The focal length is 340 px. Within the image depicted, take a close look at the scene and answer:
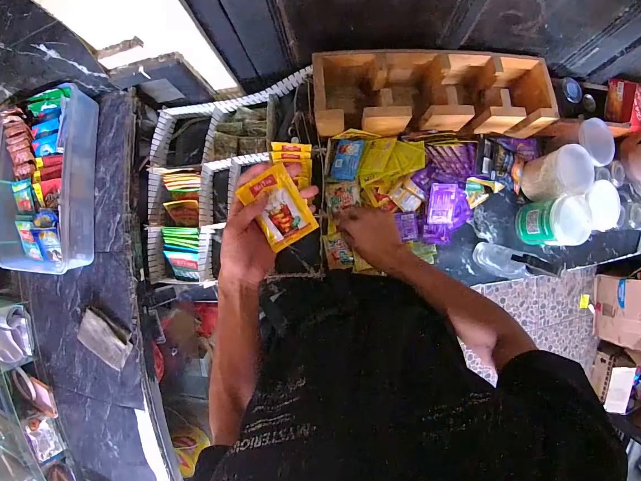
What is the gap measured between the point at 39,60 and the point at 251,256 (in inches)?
19.38

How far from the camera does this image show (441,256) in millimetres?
660

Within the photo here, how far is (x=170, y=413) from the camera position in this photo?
0.986 meters

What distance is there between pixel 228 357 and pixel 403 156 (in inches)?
17.57

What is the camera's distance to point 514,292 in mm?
1374

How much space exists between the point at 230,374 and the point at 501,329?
1.232ft

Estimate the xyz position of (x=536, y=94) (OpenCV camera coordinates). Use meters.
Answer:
(0.426, -0.272, 0.528)

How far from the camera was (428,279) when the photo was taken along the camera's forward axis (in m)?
0.495

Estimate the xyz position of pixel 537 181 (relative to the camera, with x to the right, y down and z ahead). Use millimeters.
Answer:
(441, -108, 586)

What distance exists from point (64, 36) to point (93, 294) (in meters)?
0.442

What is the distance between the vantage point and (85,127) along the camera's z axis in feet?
1.578

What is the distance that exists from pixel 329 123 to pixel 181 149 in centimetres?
34.7

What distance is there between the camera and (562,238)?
504 millimetres

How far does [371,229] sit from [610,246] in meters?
0.664

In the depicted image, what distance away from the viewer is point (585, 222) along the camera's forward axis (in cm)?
49.9

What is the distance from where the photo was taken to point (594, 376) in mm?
1359

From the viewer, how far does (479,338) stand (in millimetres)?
432

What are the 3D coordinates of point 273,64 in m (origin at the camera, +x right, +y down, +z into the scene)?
(-0.087, -0.323, 0.568)
